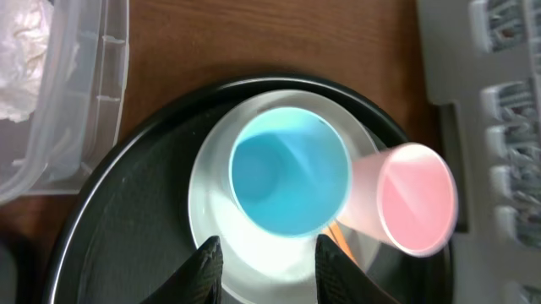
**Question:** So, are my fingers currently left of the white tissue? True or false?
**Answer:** False

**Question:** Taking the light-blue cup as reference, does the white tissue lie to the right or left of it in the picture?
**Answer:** left

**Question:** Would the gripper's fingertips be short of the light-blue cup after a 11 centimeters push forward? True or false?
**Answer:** True

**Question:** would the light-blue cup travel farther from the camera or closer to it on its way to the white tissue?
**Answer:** closer

